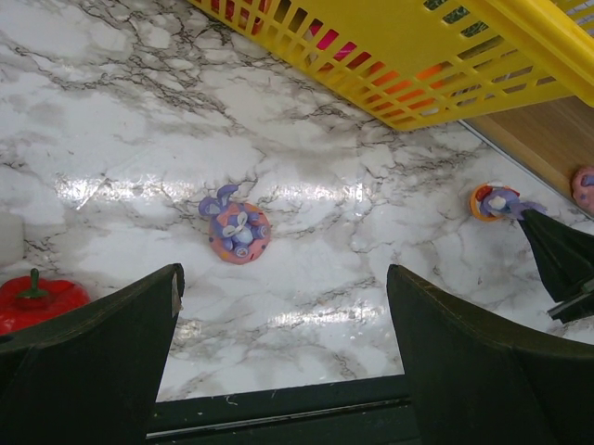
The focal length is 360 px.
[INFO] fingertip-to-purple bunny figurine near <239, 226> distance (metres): 0.195
